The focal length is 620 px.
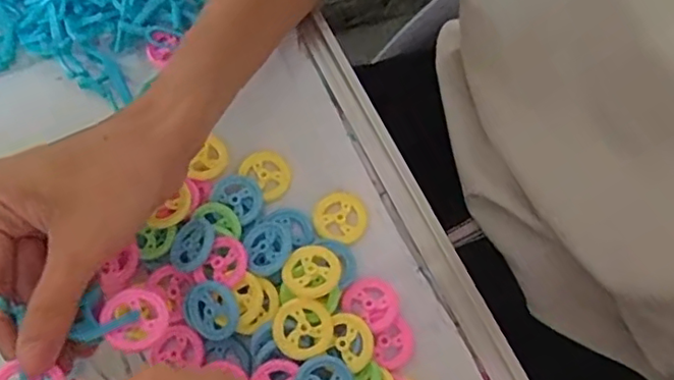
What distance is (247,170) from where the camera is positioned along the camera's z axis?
0.356 meters

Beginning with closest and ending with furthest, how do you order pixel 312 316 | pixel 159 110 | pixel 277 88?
1. pixel 159 110
2. pixel 312 316
3. pixel 277 88

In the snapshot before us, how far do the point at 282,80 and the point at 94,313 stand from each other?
19.8 cm

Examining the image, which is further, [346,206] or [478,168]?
[478,168]

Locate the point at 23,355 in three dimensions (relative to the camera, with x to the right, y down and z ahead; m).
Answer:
(-0.127, 0.067, 0.248)

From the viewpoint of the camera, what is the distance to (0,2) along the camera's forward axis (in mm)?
380

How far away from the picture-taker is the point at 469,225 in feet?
1.531

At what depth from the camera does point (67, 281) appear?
258 mm

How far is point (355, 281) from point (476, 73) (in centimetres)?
16.7

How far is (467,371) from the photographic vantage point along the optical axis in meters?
0.331

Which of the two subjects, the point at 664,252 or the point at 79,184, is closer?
the point at 79,184

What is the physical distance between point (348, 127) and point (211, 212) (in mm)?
98

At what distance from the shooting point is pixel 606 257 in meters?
0.371

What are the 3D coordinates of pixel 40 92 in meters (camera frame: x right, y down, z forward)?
(-0.184, -0.060, 0.378)

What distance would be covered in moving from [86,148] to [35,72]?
143mm

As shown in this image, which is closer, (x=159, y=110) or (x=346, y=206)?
(x=159, y=110)

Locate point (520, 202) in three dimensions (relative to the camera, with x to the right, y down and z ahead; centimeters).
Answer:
(12.5, 0.8, 42.4)

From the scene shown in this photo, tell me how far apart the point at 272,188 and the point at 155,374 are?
14.2 cm

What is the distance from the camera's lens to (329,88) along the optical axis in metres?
0.378

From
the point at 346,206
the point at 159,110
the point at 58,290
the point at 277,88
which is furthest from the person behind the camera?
the point at 277,88

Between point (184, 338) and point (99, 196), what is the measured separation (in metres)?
0.092

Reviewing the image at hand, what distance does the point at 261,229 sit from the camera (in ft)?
1.082

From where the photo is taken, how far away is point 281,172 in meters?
0.353
